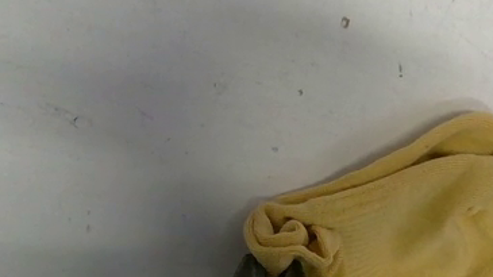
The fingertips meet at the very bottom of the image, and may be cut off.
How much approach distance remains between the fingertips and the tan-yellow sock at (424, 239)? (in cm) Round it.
~2 centimetres

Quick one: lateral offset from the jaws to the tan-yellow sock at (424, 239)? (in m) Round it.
right 0.05 metres

